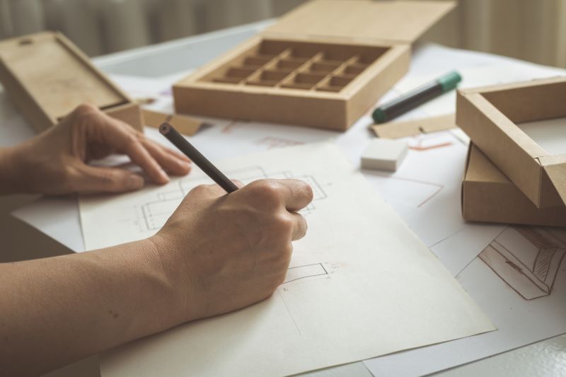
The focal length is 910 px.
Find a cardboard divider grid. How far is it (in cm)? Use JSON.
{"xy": [296, 66], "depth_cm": 118.1}
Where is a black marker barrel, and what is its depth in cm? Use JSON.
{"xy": [416, 97], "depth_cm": 108.5}
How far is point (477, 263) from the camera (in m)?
0.786
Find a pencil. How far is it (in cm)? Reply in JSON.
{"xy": [197, 157], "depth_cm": 77.2}
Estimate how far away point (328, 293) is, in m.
0.764
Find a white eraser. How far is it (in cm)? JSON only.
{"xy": [384, 154], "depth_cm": 94.9}
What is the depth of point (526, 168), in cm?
77.7
